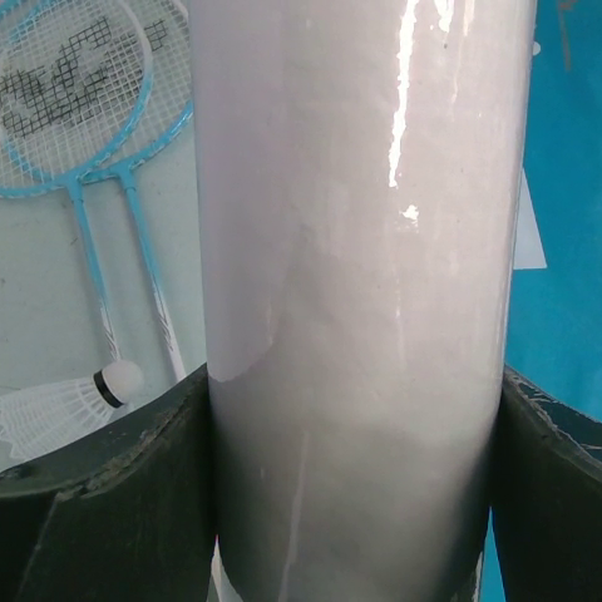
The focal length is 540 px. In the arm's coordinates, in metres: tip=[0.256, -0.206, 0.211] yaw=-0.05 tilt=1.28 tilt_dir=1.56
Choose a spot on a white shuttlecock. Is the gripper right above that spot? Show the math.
White shuttlecock: at (48, 414)
Where the gripper would land: (357, 367)
Error right in the image ≈ -0.207 m
Error up in the image ≈ 0.022 m, ignoring height (the point only appears below the landing spot because of the viewpoint)
Image right, in the arm's axes = (cos(yaw), sin(yaw)) = (cos(-0.05), sin(-0.05)) = (0.999, -0.050)
Image up, in the arm's axes = (-sin(yaw), cos(yaw)) = (0.050, 0.999)
Move = error right * image right + error up * image up = -0.207 * (0.999, -0.050) + 0.022 * (0.050, 0.999) = (-0.206, 0.032) m
Goal = tip + move = (0.256, -0.206) + (-0.206, 0.032) = (0.050, -0.174) m
Length of the move = sqrt((-0.206)^2 + 0.032^2) = 0.208 m
Lined up (within 0.02 m)? 0.208 >= 0.02, so no
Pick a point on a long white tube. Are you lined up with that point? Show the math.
Long white tube: at (361, 94)
Where the gripper would land: (357, 367)
Error right in the image ≈ 0.013 m
Error up in the image ≈ 0.016 m
Image right, in the arm's axes = (cos(yaw), sin(yaw)) = (cos(-0.05), sin(-0.05)) = (0.999, -0.050)
Image up, in the arm's axes = (-sin(yaw), cos(yaw)) = (0.050, 0.999)
Move = error right * image right + error up * image up = 0.013 * (0.999, -0.050) + 0.016 * (0.050, 0.999) = (0.014, 0.015) m
Goal = tip + move = (0.256, -0.206) + (0.014, 0.015) = (0.270, -0.191) m
Length of the move = sqrt(0.014^2 + 0.015^2) = 0.021 m
Lined up (within 0.02 m)? 0.021 >= 0.02, so no
